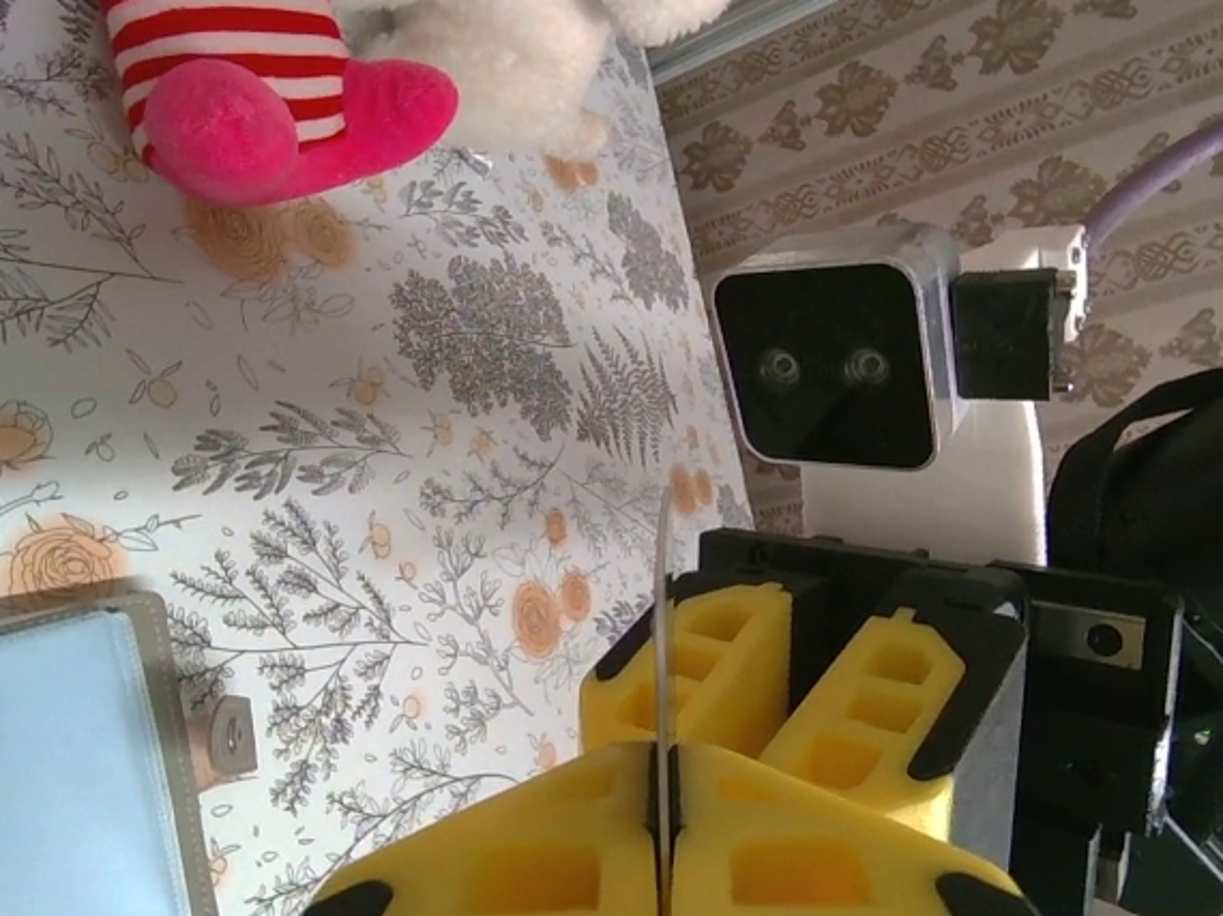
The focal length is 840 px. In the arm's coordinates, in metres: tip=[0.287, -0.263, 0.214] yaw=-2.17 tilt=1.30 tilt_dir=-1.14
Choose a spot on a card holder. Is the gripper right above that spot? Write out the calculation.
Card holder: at (84, 895)
Spot straight below the gripper: left of the image
Gap right in the image ≈ 0.049 m
Gap up in the image ≈ -0.003 m
Image right, in the arm's axes = (cos(yaw), sin(yaw)) = (cos(-2.17), sin(-2.17)) = (-0.564, -0.826)
Image up, in the arm's axes = (-sin(yaw), cos(yaw)) = (0.826, -0.564)
Move = gap right × image right + gap up × image up = 0.049 × (-0.564, -0.826) + (-0.003) × (0.826, -0.564) = (-0.030, -0.039) m
Target = tip + move = (0.287, -0.263) + (-0.030, -0.039) = (0.257, -0.302) m
Distance to move = √((-0.030)² + (-0.039)²) = 0.049 m
Lined up (within 0.02 m)? 0.049 ≥ 0.02, so no
